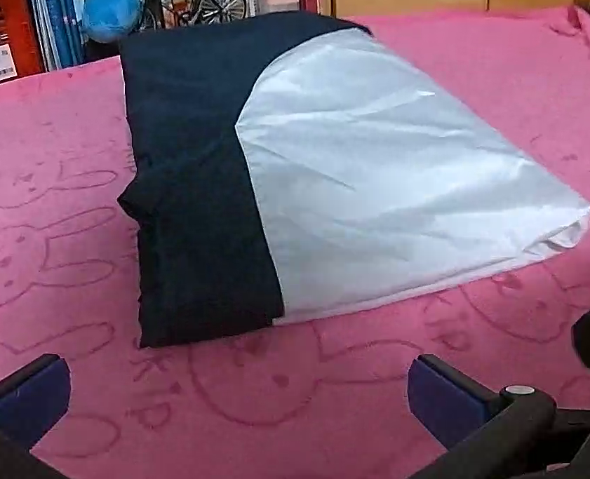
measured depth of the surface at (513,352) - 22.0 cm
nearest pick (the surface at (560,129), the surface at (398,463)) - the surface at (398,463)
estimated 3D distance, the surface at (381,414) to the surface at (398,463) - 2.3 cm
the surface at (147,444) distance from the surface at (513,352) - 16.2 cm
